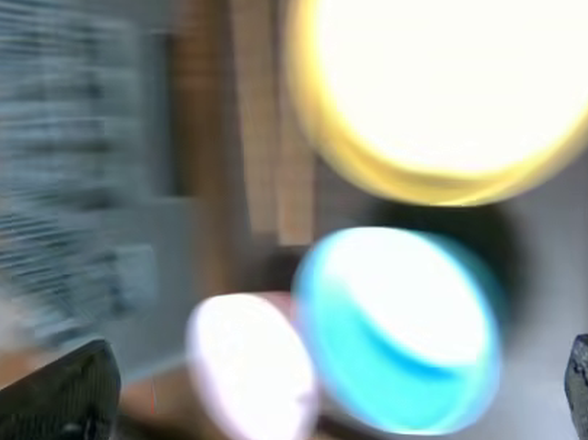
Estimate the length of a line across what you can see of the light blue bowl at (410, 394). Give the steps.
Actual span ≈ 12.3 cm
Edges: (301, 331), (498, 331)
Apparent span = 498 - 301 = 197 px
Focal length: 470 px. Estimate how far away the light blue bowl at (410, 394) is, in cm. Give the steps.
Distance from the camera = focal length × actual span / apparent span = 470 × 12.3 / 197 = 29.3 cm
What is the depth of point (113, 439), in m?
0.585
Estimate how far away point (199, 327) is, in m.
0.381
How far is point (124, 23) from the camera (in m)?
0.393
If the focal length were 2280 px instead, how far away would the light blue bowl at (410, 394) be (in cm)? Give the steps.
Distance from the camera = focal length × actual span / apparent span = 2280 × 12.3 / 197 = 142.4 cm
